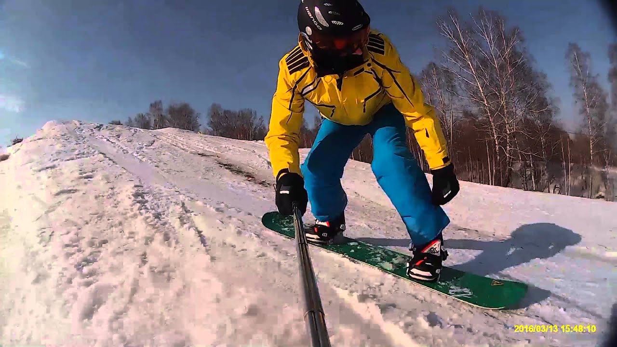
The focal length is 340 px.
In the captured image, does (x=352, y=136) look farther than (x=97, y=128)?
No

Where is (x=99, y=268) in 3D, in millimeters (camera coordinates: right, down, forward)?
(-1153, 523, 1900)

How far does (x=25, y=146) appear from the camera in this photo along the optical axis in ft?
20.0

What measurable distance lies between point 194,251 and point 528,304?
188 centimetres

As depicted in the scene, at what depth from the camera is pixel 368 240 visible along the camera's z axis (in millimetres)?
2934

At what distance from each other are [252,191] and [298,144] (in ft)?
8.92

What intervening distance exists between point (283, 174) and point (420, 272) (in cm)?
100

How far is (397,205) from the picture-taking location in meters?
2.08

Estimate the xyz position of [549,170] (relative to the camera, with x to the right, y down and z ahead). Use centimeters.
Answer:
(1291, -17, 1847)

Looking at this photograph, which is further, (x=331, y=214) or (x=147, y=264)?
(x=331, y=214)

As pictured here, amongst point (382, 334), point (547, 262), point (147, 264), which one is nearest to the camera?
point (382, 334)

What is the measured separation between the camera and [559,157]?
705 inches

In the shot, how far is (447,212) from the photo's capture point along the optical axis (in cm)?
439

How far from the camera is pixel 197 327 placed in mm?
1428

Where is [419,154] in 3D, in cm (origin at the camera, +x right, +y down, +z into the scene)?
(658, -110, 2050)

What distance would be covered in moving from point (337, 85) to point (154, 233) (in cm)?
162

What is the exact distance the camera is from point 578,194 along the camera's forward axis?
60.5 ft

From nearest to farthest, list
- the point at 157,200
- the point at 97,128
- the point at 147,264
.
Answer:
the point at 147,264 → the point at 157,200 → the point at 97,128

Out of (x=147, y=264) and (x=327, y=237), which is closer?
(x=147, y=264)

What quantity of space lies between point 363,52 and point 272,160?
882 mm

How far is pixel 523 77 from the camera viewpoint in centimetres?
1376

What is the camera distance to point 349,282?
1933 millimetres

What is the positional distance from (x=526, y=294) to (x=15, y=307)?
252cm
